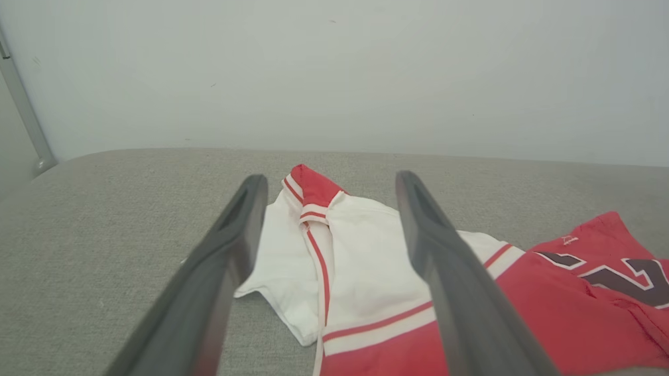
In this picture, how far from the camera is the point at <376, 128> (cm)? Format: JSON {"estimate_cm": 61.5}
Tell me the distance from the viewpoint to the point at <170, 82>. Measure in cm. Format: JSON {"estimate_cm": 56.8}
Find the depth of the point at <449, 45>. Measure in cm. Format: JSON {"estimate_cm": 53.2}
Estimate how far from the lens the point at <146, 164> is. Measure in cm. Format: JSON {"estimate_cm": 42.2}
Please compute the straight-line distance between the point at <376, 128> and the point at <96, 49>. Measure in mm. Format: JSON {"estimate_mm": 502}
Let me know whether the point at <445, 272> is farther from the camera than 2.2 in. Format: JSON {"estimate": true}
